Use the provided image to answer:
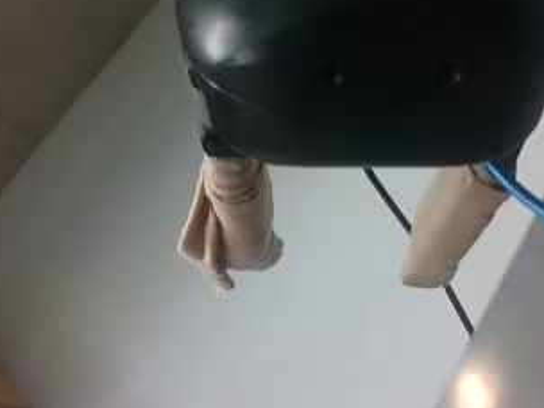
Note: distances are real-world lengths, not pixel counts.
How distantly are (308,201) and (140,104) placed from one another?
35.95 inches

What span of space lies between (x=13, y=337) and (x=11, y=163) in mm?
746

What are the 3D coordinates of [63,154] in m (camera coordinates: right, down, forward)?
(-0.736, -0.173, 2.008)

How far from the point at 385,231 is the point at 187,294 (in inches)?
19.80

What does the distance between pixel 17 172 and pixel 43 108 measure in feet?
0.830

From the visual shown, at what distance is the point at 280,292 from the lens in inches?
47.08

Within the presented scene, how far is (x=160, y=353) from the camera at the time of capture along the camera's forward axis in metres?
1.256

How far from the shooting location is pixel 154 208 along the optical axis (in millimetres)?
1573

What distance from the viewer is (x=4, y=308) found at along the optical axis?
1.634 meters

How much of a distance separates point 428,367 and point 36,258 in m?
1.254

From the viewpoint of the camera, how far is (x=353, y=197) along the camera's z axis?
1.249 meters

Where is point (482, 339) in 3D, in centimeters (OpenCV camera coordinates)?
(10.3, 6.6, 25.8)

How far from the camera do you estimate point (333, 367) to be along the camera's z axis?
1.037 meters

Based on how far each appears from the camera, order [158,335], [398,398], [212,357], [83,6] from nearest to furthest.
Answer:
1. [398,398]
2. [212,357]
3. [158,335]
4. [83,6]

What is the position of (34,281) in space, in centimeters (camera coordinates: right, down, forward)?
(-68.7, 22.8, 164.4)

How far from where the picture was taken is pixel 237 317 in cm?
121.2

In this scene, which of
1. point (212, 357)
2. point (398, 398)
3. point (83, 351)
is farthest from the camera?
point (83, 351)

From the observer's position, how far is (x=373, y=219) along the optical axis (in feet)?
3.900

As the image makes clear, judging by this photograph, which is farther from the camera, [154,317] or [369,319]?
[154,317]

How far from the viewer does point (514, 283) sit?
0.267 metres

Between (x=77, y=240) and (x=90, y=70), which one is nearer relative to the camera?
(x=77, y=240)

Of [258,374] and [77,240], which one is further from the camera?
[77,240]

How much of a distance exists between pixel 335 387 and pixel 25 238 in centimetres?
122.1
